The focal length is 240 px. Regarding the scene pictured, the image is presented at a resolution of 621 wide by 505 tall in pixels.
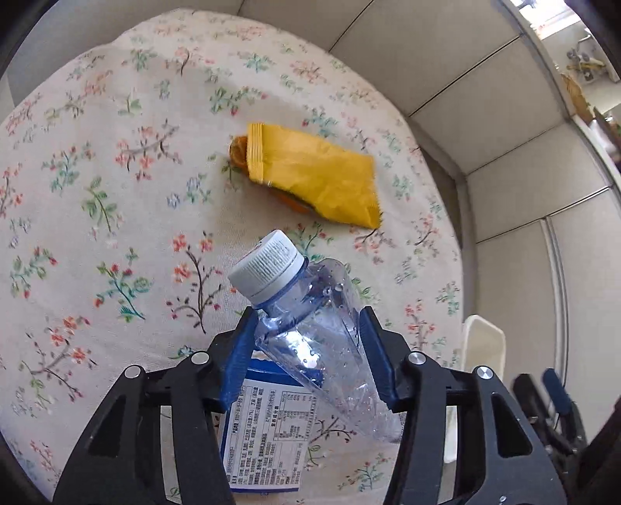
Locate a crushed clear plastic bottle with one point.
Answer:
(311,330)

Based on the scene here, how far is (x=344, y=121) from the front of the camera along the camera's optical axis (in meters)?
0.227

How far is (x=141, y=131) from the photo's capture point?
5.13 inches

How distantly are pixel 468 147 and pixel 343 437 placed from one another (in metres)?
1.084

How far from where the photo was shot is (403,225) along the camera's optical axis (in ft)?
0.784

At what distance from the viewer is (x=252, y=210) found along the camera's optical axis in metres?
0.164

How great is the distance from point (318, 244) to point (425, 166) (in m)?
0.258

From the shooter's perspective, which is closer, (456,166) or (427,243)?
(427,243)

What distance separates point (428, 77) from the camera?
0.597 meters

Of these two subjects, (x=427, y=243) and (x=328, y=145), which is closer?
(x=328, y=145)

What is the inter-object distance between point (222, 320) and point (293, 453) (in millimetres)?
97

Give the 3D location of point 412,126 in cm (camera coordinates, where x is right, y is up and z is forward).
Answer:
(42.1, 52.2, 81.7)

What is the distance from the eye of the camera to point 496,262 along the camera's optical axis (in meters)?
0.633

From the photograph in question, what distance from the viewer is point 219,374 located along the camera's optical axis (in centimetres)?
7.0

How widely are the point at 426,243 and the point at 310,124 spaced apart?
0.591 ft

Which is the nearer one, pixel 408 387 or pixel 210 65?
pixel 408 387

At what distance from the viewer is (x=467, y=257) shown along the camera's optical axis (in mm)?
789

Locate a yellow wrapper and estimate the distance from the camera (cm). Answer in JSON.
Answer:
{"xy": [314, 171], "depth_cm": 16.5}

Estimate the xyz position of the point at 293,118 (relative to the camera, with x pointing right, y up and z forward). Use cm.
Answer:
(-1.5, 12.4, 19.4)
